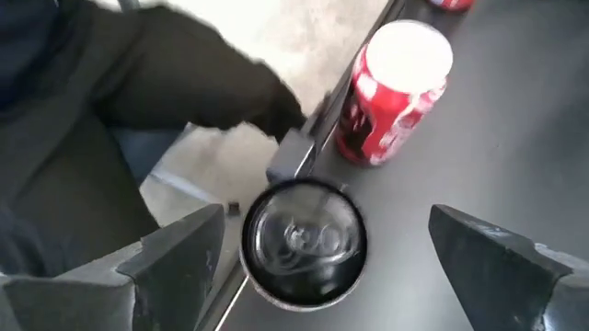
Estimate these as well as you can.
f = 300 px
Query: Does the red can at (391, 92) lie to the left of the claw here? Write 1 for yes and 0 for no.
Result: 0
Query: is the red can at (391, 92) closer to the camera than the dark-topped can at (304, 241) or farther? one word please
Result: Farther.
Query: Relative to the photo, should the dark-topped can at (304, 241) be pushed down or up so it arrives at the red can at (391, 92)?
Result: Up.
